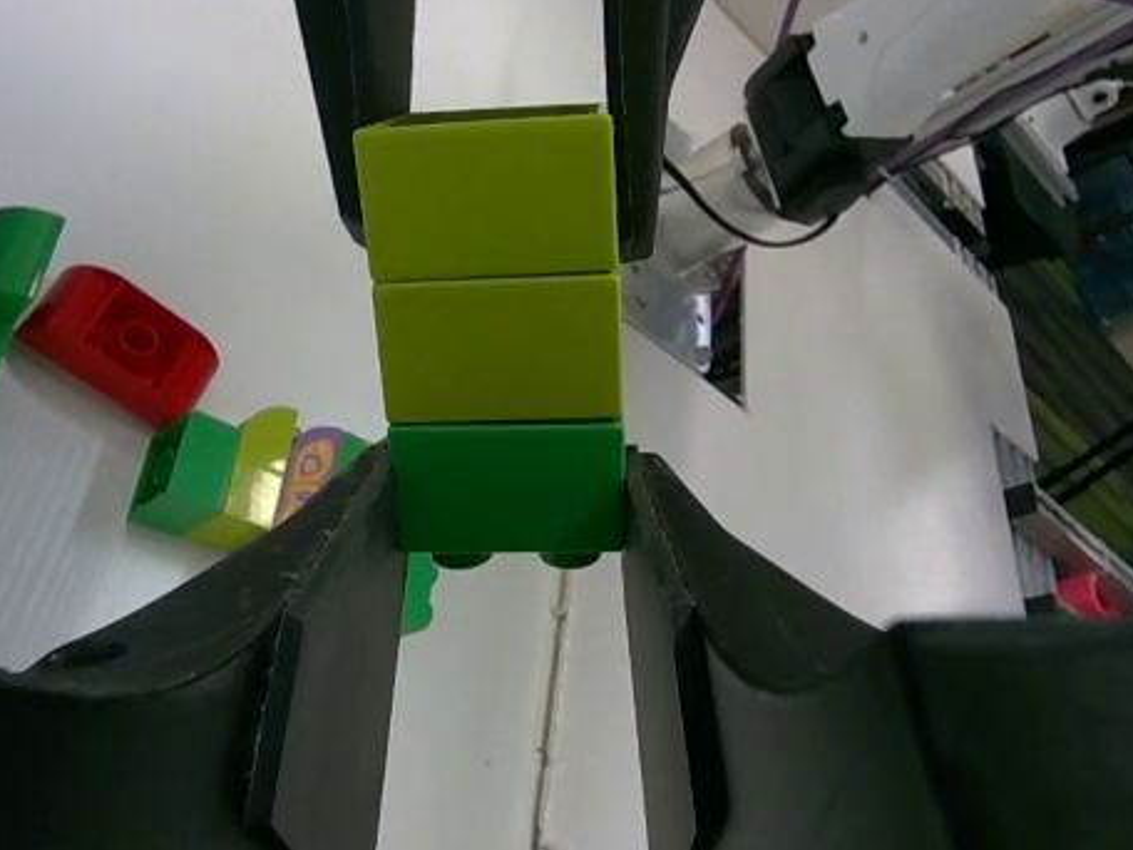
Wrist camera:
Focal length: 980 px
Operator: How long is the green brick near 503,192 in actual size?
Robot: About 0.032 m.
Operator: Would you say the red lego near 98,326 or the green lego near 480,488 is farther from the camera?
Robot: The red lego.
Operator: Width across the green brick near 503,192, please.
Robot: About 0.020 m.
